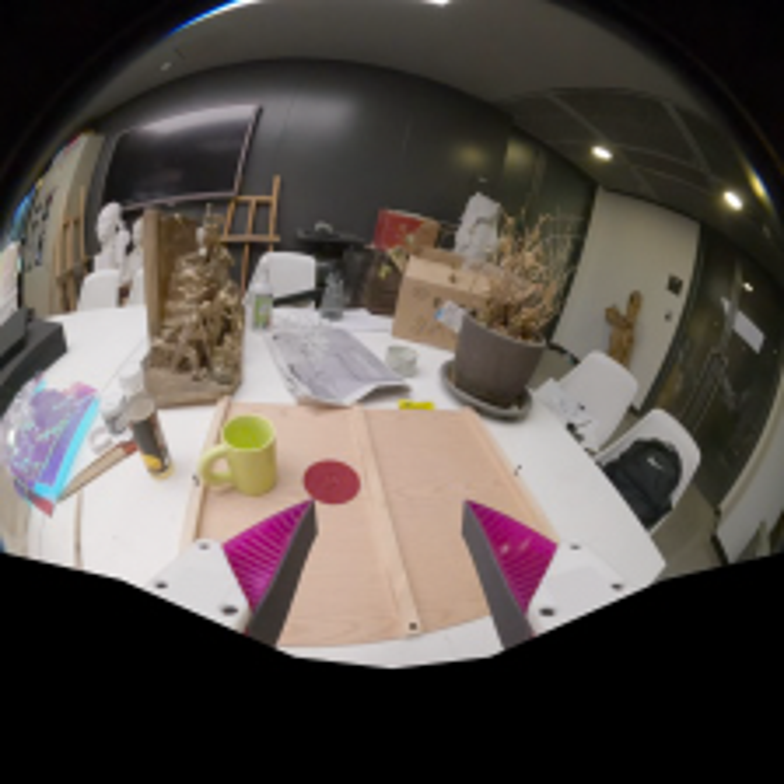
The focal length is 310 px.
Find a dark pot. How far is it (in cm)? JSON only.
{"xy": [495, 369], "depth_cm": 68.0}
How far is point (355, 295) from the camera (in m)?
2.069
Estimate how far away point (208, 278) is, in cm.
58.8
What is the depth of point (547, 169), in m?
2.482
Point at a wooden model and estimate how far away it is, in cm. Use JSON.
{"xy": [190, 260], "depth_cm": 57.0}
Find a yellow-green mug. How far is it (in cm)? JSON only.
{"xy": [246, 470], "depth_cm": 36.7}
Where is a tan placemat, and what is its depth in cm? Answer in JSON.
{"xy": [393, 561], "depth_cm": 35.0}
